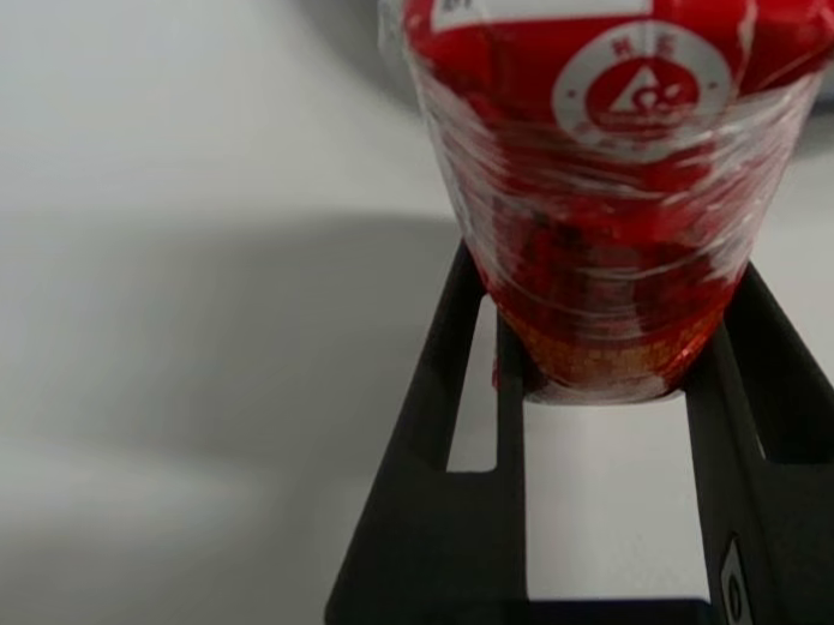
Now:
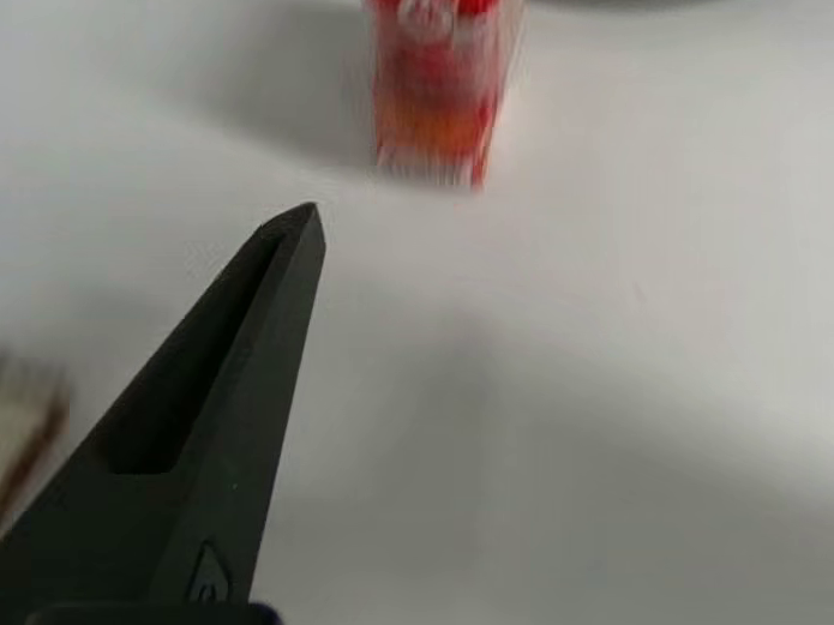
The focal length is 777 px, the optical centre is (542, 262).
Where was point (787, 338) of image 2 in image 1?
out of view
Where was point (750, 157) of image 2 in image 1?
out of view
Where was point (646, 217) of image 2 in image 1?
out of view
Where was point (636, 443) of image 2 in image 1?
out of view
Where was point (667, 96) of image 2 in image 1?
out of view
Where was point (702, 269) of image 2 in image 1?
out of view
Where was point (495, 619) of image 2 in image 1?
out of view
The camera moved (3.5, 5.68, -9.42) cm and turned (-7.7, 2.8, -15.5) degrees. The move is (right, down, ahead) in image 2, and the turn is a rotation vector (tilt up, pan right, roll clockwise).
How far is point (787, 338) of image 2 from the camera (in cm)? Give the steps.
Match in image 1: out of view, so can't triangulate
Depth ≈ 23.9 cm
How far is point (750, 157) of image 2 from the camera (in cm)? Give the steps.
Match in image 1: out of view, so can't triangulate
Depth ≈ 26.0 cm
